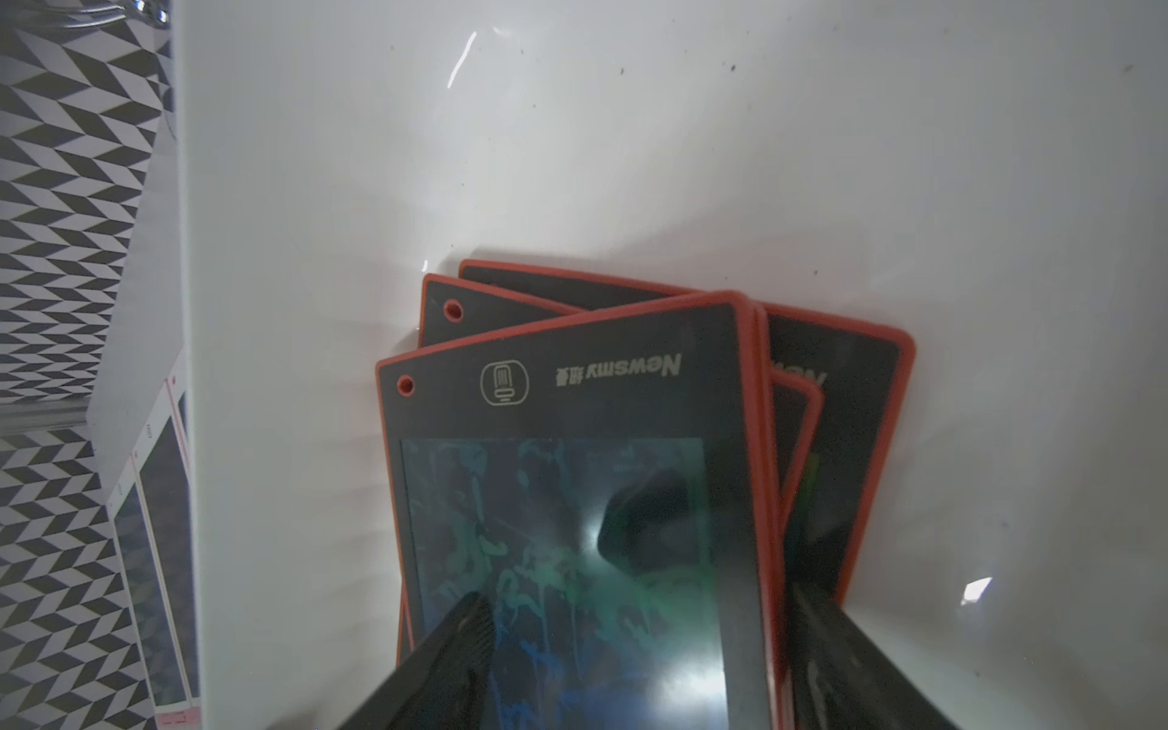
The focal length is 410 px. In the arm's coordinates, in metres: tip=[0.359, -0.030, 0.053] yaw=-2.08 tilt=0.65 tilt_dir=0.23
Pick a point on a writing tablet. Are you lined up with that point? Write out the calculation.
Writing tablet: at (555, 538)
Spot straight below the gripper: (605, 600)
Gap right in the image ≈ -0.014 m
Gap up in the image ≈ 0.011 m
Image right, in the arm's axes = (cos(yaw), sin(yaw)) = (cos(-2.08), sin(-2.08)) = (-0.487, -0.873)
Image up, in the arm's axes = (-sin(yaw), cos(yaw)) = (0.873, -0.487)
Move = gap right * image right + gap up * image up = -0.014 * (-0.487, -0.873) + 0.011 * (0.873, -0.487) = (0.016, 0.007) m
Target = tip + move = (0.359, -0.030) + (0.016, 0.007) = (0.375, -0.023) m
Distance to move = sqrt(0.016^2 + 0.007^2) = 0.017 m
Lined up (within 0.02 m)? 0.017 < 0.02, so yes
